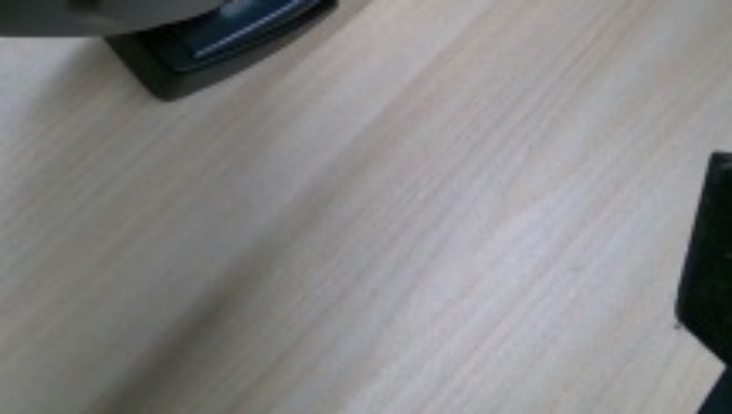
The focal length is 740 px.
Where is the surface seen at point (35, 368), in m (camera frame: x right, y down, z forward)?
(-0.068, 0.033, 0.145)

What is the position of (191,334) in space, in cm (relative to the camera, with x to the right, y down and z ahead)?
(-3.8, 2.7, 15.7)

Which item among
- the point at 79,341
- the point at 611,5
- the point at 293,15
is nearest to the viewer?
the point at 79,341

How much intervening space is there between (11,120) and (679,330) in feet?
0.557

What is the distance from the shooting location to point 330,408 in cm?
16.3

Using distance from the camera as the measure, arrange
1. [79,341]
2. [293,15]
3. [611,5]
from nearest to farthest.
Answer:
[79,341], [293,15], [611,5]

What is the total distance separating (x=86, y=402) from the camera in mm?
147

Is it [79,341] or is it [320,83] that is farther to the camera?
[320,83]

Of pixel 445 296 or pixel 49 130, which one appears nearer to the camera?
pixel 49 130

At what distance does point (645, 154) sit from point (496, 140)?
0.143 feet

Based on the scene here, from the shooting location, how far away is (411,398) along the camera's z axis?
0.170 metres

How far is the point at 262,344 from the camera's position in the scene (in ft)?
0.529

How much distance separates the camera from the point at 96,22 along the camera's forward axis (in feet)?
0.331

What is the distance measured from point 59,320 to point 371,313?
69mm

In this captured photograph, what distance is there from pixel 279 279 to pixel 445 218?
0.044 metres

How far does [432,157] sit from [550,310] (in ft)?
0.153

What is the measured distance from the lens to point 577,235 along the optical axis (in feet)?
0.637

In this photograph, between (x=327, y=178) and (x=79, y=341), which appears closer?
(x=79, y=341)

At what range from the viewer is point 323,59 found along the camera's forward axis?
181 millimetres

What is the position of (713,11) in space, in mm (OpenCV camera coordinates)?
(100, -57, 226)

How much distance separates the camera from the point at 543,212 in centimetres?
19.2

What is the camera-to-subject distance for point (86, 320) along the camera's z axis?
15.0 centimetres

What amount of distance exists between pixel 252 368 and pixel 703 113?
5.66 inches
